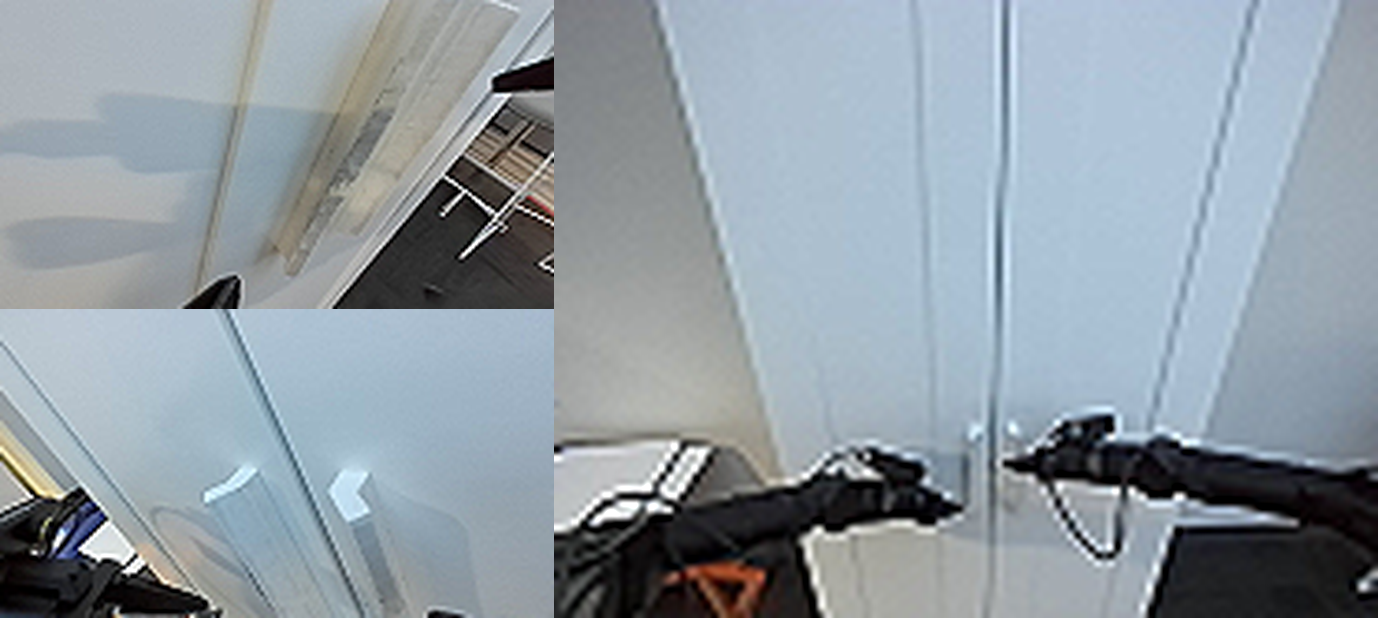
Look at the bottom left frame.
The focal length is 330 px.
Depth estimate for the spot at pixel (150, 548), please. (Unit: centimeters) Around 44.2 cm
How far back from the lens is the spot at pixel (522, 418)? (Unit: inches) Around 3.9 in
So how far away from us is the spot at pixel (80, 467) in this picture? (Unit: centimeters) Around 39.5 cm
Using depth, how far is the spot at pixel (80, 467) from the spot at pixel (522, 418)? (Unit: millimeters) Around 434 mm
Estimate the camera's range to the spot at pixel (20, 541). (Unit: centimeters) Around 23.0 cm
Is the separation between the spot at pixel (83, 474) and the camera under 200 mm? Nope
